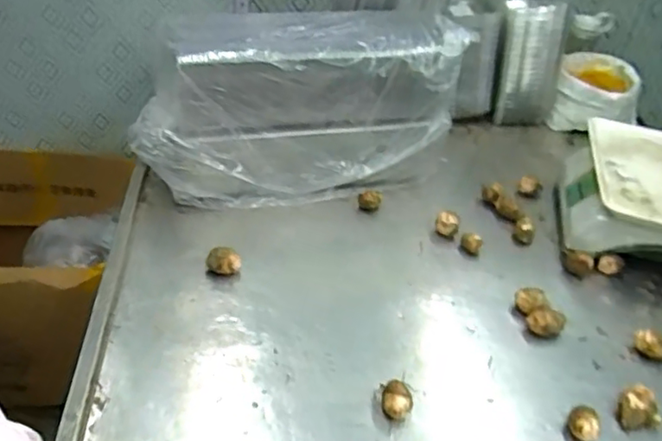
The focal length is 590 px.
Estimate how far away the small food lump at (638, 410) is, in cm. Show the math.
Edges: (637, 384), (637, 430)
Actual span ≈ 5.4 cm
Apparent span = 430 - 384 = 46 px
Depth = focal length · actual span / apparent span = 590 · 5.4 / 46 = 69.3 cm
